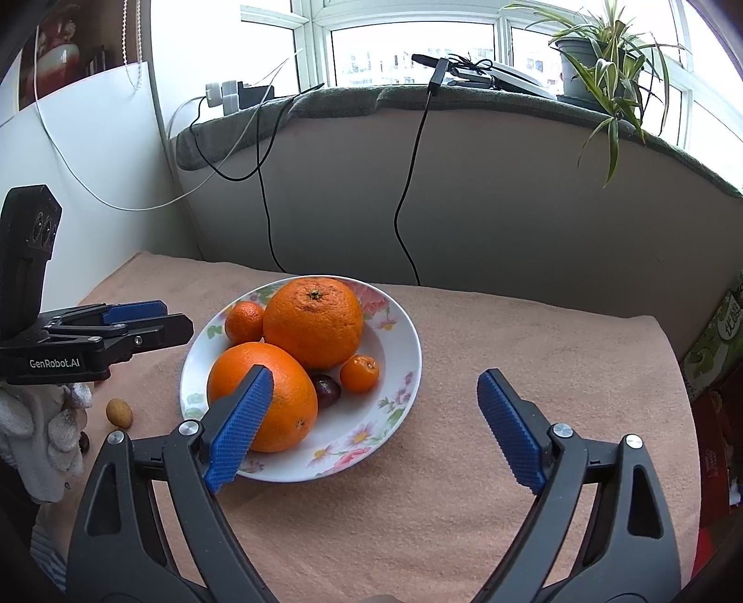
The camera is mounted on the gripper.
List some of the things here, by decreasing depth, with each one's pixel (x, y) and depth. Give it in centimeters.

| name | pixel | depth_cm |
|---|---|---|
| orange fruit | [244, 322] | 20.1 |
| orange fruit | [360, 374] | 18.2 |
| orange fruit | [319, 321] | 18.2 |
| white floral plate | [345, 433] | 15.8 |
| orange fruit | [292, 413] | 13.5 |

